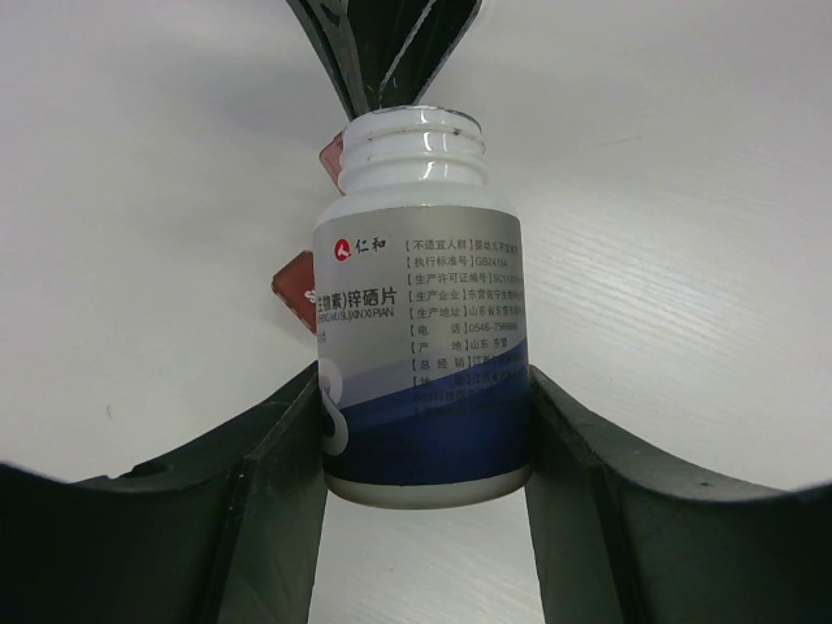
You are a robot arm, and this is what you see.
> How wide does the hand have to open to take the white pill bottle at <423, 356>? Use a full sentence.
The true width of the white pill bottle at <423, 356> is 4.6cm.
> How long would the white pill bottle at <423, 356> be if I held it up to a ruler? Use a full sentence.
A ruler laid along the white pill bottle at <423, 356> would read about 8.4cm.
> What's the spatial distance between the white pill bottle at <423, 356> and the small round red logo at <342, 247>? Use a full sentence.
Taking depth into account, the white pill bottle at <423, 356> and the small round red logo at <342, 247> are 2.9cm apart.
